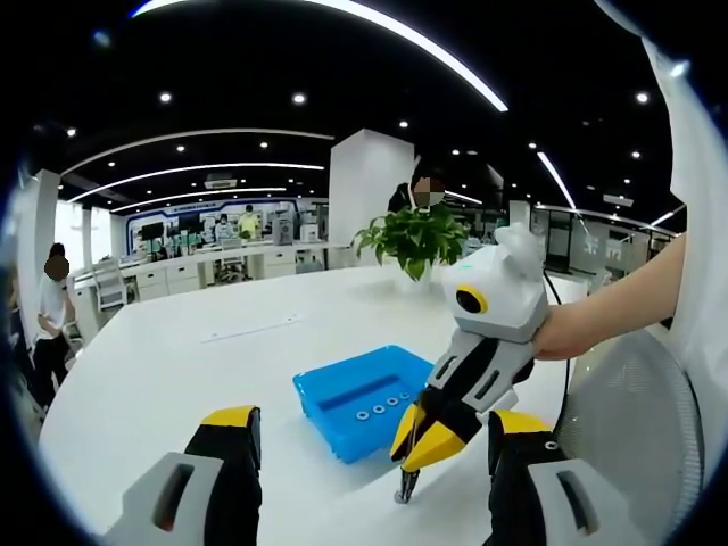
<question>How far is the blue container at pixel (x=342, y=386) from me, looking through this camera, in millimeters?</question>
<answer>310 millimeters.</answer>
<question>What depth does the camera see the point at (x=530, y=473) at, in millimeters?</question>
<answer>48 millimeters.</answer>
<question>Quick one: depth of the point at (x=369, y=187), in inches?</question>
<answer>109.5 inches.</answer>
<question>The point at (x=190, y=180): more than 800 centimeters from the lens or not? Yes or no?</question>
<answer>No.</answer>
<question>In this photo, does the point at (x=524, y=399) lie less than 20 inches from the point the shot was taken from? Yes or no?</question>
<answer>Yes.</answer>
